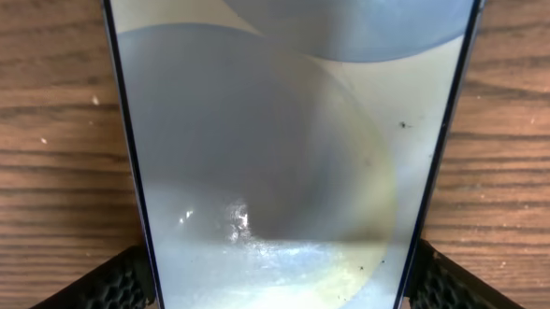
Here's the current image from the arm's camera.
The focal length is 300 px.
depth from camera for the phone at <286, 146>
[1] 0.112m
[2] 0.074m

2

Compute the depth of the point at <166, 61> in camera coordinates.
[1] 0.066m
[2] 0.036m
[3] 0.020m
[4] 0.121m

1

What's the depth to the point at <80, 197>?
[1] 0.042m
[2] 0.021m
[3] 0.085m

3

I want to know how far the point at <51, 194> is from the camera.
[1] 0.147m
[2] 0.085m
[3] 0.255m
[4] 0.049m

2

From the camera's point of view, is the point at <120, 160> more than 0.1m away?
[1] No
[2] Yes

1

Does the point at <500, 262> fall at a range of less than 0.2m from the camera?
[1] No
[2] Yes

2

